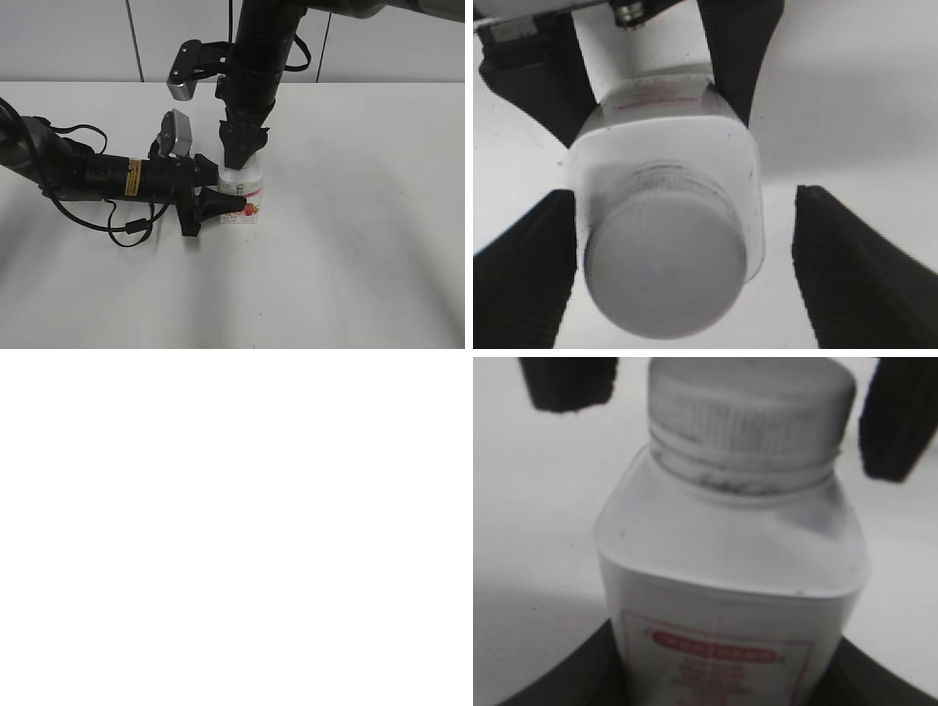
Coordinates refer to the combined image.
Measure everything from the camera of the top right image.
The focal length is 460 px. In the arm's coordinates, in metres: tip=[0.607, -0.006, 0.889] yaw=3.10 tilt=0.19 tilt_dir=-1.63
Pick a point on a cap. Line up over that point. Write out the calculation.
Cap: at (667, 272)
Spot straight below the gripper: (687, 223)
Offset right in the picture ≈ -0.005 m
Offset up in the picture ≈ -0.005 m
Picture right, in the arm's axes = (cos(yaw), sin(yaw)) = (cos(3.10), sin(3.10)) = (-0.999, 0.042)
Picture up, in the arm's axes = (-sin(yaw), cos(yaw)) = (-0.042, -0.999)
Move = offset right * picture right + offset up * picture up = -0.005 * (-0.999, 0.042) + (-0.005) * (-0.042, -0.999) = (0.005, 0.005) m
Target = tip + move = (0.607, -0.006) + (0.005, 0.005) = (0.612, -0.001) m
Distance to move = sqrt(0.005^2 + 0.005^2) = 0.007 m
Lined up before the move (within 0.02 m)? 0.007 < 0.02, so yes
